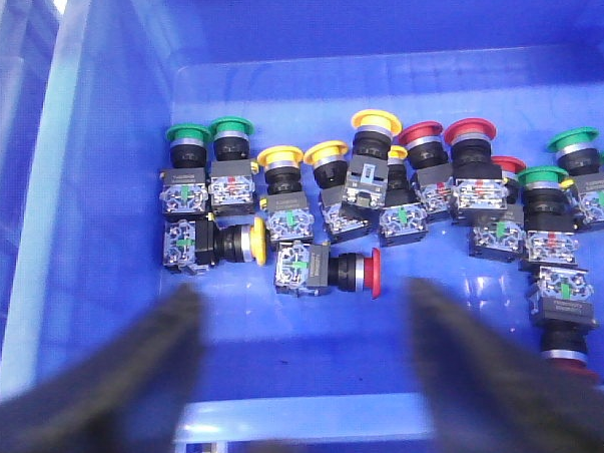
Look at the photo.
What's the range from the camera to the point at (152,145)?
0.381 m.
Which has the larger distance to the camera, the point at (313,426) or the point at (457,95)?
The point at (457,95).
the camera and the point at (335,440) less than 0.3 m apart?
Yes.
Looking at this photo, what's the depth of the point at (303,229)?
0.371 m.
Calculate the distance from the point at (335,440) to the point at (395,278).
0.197 m.
what is distance of the point at (215,71) to the camera
0.452 m.
How far away from the viewer does the point at (395,278) sit?
0.387 m.
